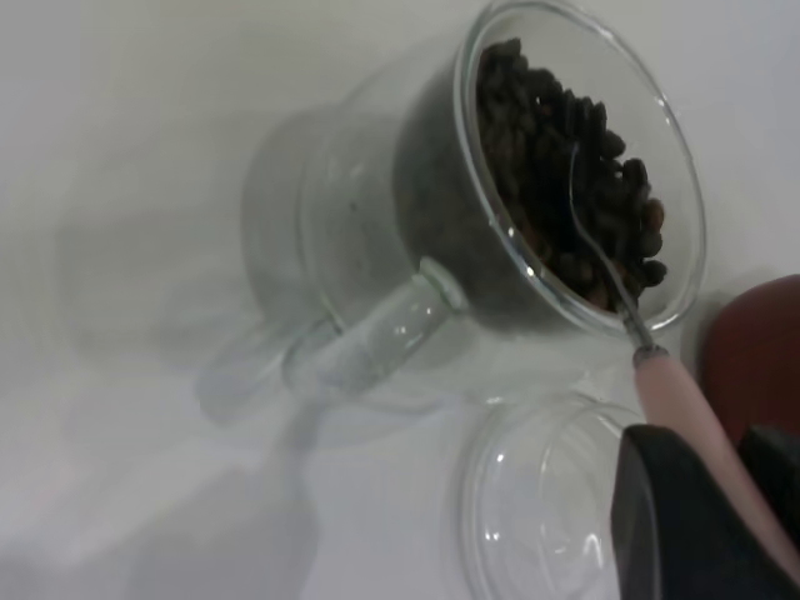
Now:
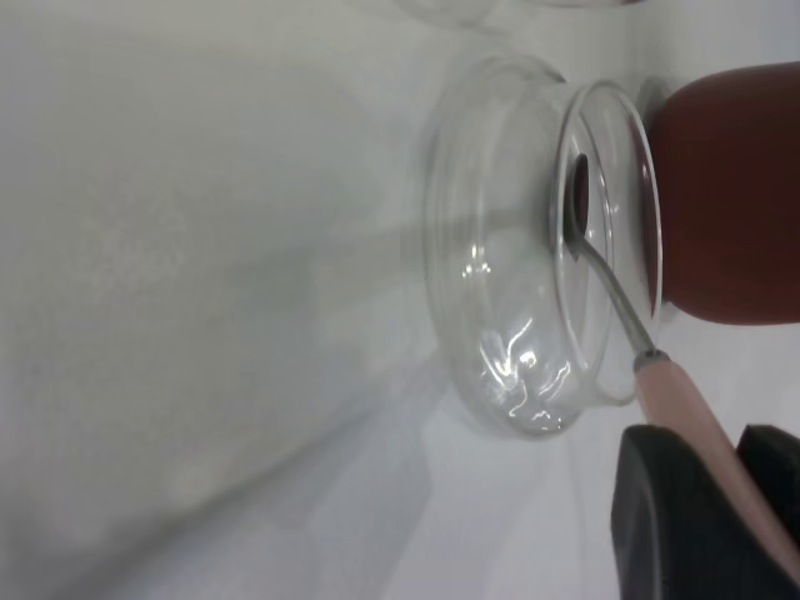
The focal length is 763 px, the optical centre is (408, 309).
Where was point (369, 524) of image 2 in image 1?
out of view
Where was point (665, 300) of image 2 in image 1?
hidden
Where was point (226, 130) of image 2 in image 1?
[312, 554]
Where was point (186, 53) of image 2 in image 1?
[282, 523]
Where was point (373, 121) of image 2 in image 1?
[414, 493]
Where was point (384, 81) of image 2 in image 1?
[419, 461]
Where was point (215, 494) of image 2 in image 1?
out of view
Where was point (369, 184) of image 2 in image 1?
[417, 538]
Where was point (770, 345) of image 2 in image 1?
out of view
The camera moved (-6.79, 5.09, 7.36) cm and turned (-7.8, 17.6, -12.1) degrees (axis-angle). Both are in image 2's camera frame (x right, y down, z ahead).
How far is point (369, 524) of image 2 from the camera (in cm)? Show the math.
Match in image 1: out of view, so can't triangulate
Depth: about 14.1 cm
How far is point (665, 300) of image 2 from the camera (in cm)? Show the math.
Match in image 1: hidden, so can't triangulate
Depth: about 29.3 cm
